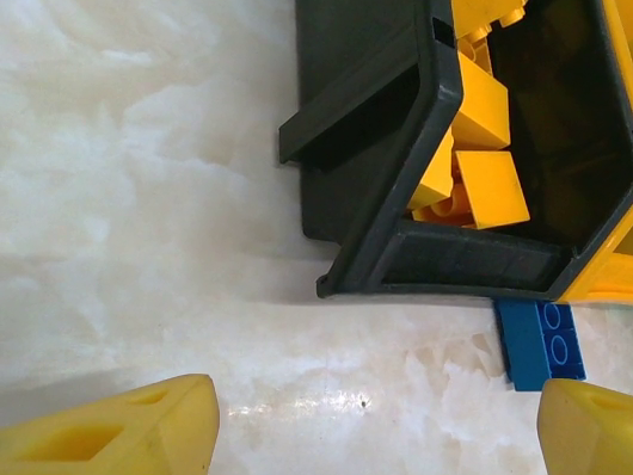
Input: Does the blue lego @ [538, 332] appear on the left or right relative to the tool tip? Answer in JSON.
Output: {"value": "right"}
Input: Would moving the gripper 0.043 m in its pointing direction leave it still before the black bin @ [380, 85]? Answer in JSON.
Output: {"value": true}
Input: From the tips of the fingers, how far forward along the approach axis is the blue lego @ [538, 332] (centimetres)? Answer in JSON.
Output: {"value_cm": 9.7}
